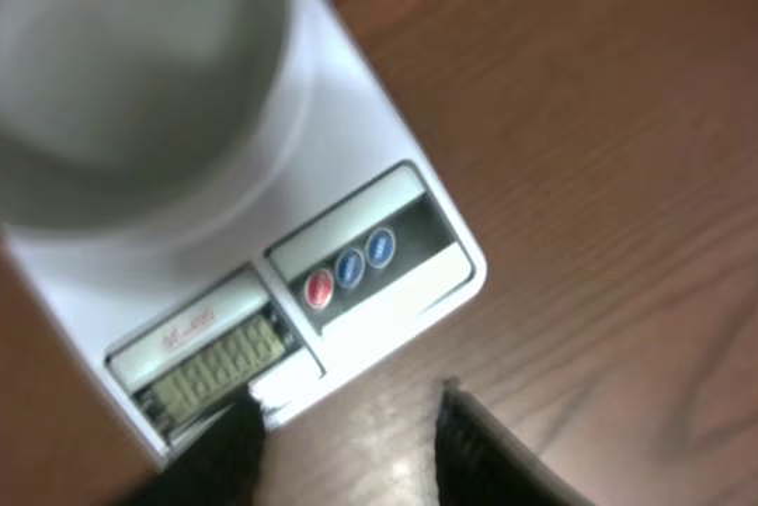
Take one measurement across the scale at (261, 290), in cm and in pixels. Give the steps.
Real size ~ 15.1 cm
Opposite edges: (77, 356), (409, 132)
Size in the image = sqrt((409 - 77)**2 + (356 - 132)**2) = 400 px
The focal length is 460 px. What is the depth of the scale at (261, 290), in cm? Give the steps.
Depth = focal length * real size / size in the image = 460 * 15.1 / 400 = 17.4 cm
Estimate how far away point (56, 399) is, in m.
0.19
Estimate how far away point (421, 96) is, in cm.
19.8
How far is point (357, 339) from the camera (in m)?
0.18
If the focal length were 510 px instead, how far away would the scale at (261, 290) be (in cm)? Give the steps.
Depth = focal length * real size / size in the image = 510 * 15.1 / 400 = 19.3 cm
